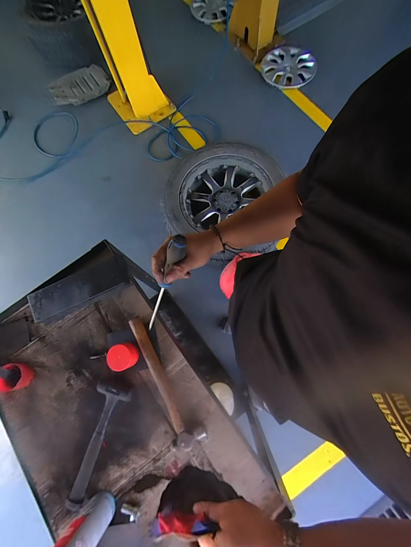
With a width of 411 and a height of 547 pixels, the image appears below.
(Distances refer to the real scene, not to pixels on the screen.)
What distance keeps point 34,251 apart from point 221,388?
1.664m

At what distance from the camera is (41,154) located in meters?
1.929

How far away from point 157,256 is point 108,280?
0.274 meters

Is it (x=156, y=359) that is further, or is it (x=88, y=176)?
(x=88, y=176)

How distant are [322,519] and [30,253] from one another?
2387 mm

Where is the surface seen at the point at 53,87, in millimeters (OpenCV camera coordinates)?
(-1219, -1493, 1858)

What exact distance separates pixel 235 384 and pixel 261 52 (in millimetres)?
2431

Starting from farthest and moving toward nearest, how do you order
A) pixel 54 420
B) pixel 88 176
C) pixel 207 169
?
pixel 88 176, pixel 207 169, pixel 54 420

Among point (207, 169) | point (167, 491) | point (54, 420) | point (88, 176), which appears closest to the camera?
point (167, 491)

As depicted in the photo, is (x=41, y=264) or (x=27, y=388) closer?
(x=27, y=388)

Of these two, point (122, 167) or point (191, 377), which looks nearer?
point (191, 377)

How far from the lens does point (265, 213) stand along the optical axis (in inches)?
17.25

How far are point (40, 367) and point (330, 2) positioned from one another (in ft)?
8.075

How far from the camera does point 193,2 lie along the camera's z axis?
174.5cm

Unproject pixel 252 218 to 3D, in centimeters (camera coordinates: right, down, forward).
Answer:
(9.0, -10.4, 44.0)

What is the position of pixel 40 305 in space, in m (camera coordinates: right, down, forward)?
(-0.440, 0.087, 0.619)

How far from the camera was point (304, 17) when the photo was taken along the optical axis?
4.914ft

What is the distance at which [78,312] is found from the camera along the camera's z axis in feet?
2.176

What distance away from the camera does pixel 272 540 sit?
0.948ft

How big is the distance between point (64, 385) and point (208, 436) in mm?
400

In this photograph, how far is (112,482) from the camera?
557 millimetres

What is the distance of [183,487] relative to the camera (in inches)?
15.99

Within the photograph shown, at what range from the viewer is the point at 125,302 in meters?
0.661
